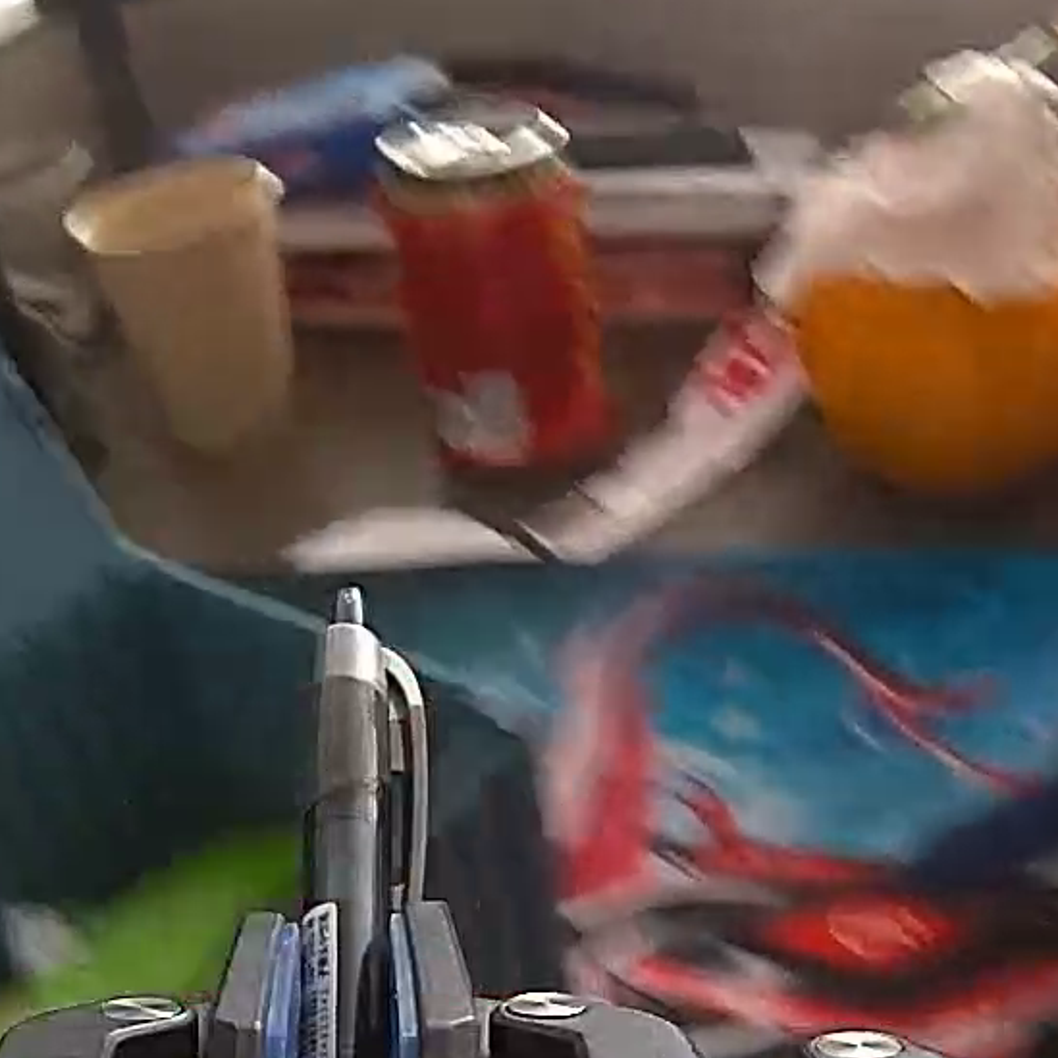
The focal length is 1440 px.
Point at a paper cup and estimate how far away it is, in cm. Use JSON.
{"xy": [180, 251], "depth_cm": 50.1}
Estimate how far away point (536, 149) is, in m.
0.431
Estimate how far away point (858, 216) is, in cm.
37.7
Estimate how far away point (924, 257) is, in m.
0.369
